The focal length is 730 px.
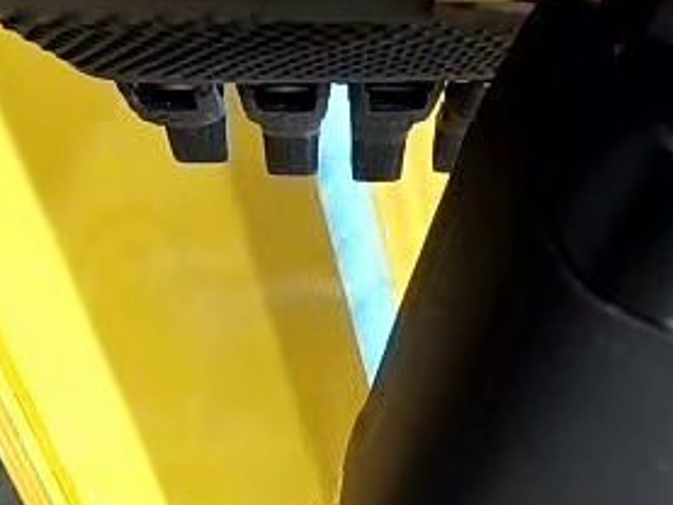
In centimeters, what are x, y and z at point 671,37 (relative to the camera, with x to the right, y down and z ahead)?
(2.5, -1.6, 5.3)

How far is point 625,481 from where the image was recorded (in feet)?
0.204

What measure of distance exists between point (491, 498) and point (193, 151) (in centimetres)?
13.2

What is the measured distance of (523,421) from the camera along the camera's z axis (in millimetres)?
63

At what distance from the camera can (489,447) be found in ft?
0.214

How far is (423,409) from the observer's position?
0.070 metres

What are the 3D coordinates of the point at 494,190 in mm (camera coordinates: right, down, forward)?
(13, -5, 62)

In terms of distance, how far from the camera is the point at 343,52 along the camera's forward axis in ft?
0.278

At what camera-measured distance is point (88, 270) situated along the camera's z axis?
2.020 feet

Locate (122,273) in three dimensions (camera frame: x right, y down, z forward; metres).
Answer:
(-0.186, 0.017, 0.642)

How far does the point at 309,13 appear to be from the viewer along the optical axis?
0.216ft

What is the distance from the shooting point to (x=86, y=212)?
607 millimetres

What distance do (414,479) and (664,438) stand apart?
0.077 ft

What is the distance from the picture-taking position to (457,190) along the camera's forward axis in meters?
0.067

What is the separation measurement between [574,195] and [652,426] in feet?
0.066
